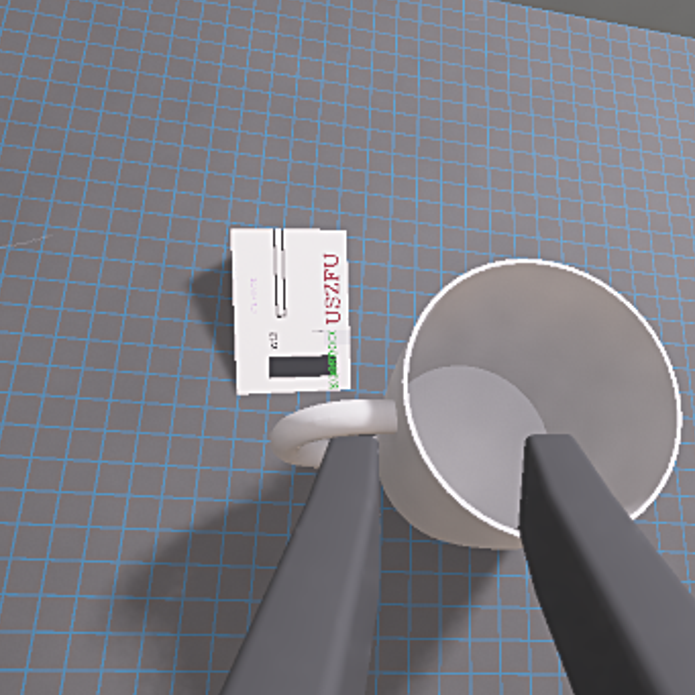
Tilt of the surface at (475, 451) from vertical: 90°
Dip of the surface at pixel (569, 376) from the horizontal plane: 85°
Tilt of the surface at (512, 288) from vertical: 2°
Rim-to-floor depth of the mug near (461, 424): 3 inches
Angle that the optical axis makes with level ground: 68°
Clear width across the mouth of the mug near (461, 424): 3 inches
